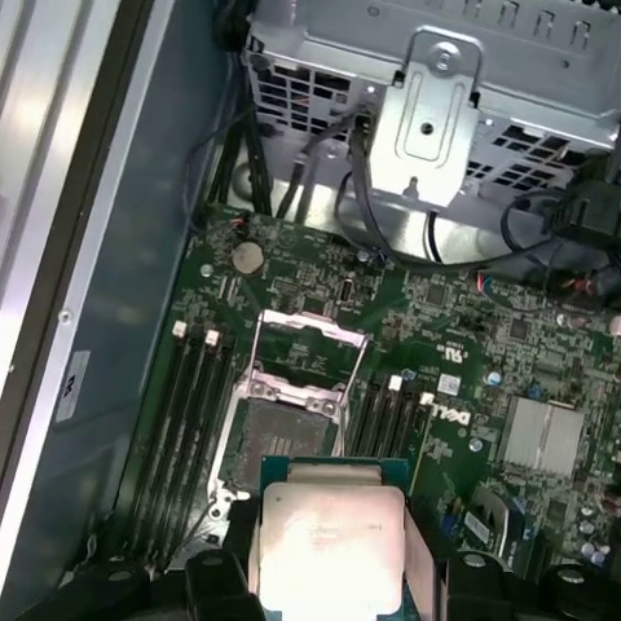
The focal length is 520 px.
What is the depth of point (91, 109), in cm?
18.0
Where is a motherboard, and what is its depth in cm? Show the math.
Position in the image: (303, 346)
Edges: (152, 376), (612, 494)
Span in the image = sqrt((612 - 152)^2 + (494 - 376)^2) = 475 px
True span ≈ 30.2 cm
Depth = focal length * true span / span in the image = 520 * 30.2 / 475 = 33.1 cm
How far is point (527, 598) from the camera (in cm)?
10.6
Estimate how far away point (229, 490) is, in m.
0.319
